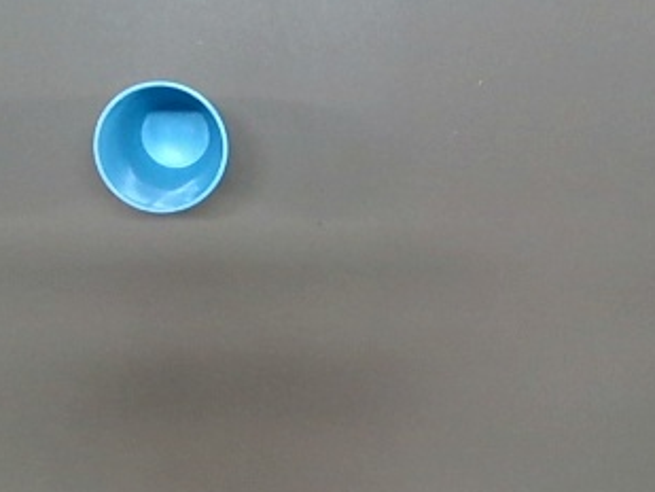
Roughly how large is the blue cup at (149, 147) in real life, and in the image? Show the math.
Real size ≈ 9.0 cm
Endpoints: (94, 147), (227, 147)
Size in pixels = 227 - 94 = 133 px
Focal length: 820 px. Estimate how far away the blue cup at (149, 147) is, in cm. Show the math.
Distance from the camera = focal length * real size / size in pixels = 820 * 9.0 / 133 = 55.5 cm
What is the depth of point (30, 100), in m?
0.580
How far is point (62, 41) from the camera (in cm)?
57.2
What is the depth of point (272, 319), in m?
0.629
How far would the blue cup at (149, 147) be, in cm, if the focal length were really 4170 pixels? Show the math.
Distance from the camera = focal length * real size / size in pixels = 4170 * 9.0 / 133 = 282.2 cm
